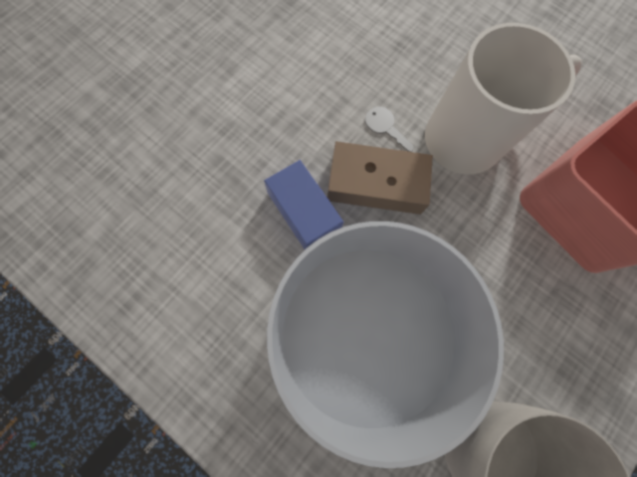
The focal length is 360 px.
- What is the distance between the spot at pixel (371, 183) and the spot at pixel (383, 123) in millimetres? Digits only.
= 75
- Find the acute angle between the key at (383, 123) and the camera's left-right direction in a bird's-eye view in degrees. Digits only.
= 48
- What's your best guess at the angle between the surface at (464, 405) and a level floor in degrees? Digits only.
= 88
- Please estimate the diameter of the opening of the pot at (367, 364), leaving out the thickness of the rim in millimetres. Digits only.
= 144
